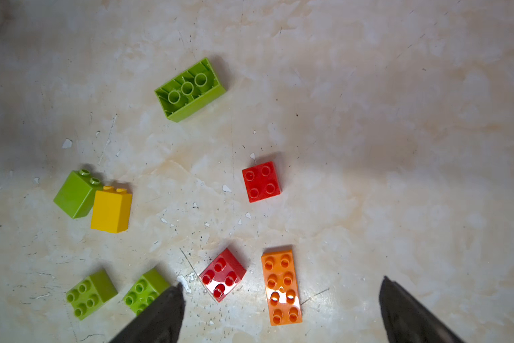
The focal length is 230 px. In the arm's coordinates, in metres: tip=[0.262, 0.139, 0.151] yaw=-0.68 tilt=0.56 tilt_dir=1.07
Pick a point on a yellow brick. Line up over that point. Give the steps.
Yellow brick: pixel (113, 201)
Going straight down, the gripper lands at: (297, 233)
Error right in the image ≈ -0.196 m
Error up in the image ≈ 0.029 m
Image right, in the arm's axes = (cos(yaw), sin(yaw)) = (cos(-0.68), sin(-0.68)) = (0.778, -0.629)
Image up, in the arm's axes = (-sin(yaw), cos(yaw)) = (0.629, 0.778)
Move = error right · image right + error up · image up = -0.196 · (0.778, -0.629) + 0.029 · (0.629, 0.778) = (-0.134, 0.146) m
New position = tip + move = (0.262, 0.139) + (-0.134, 0.146) = (0.128, 0.285) m
Distance to move = √((-0.134)² + 0.146²) = 0.198 m
Lined up before moving (within 0.02 m)? 0.198 ≥ 0.02, so no
